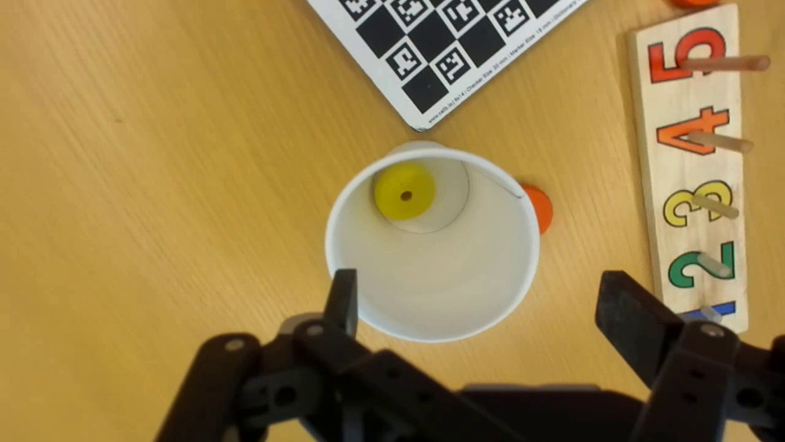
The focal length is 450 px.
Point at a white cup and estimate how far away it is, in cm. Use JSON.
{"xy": [451, 271], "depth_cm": 23.6}
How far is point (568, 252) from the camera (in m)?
0.303
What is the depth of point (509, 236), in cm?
21.4
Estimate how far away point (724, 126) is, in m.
0.261
